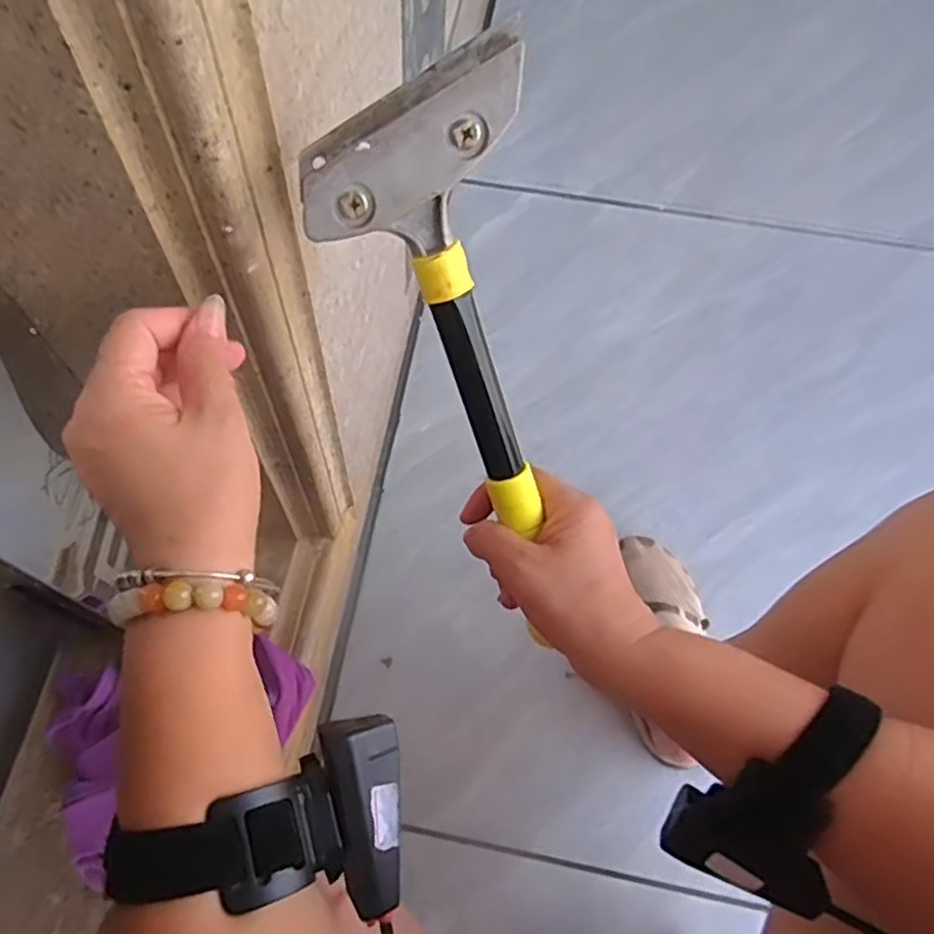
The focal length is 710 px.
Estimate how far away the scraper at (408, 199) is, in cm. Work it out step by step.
Endpoints: (500, 29), (524, 537)
Physical size ≈ 22.5 cm
Apparent size = sqrt((524 - 500)^2 + (537 - 29)^2) = 509 px
Depth = focal length * physical size / apparent size = 710 * 22.5 / 509 = 31.4 cm
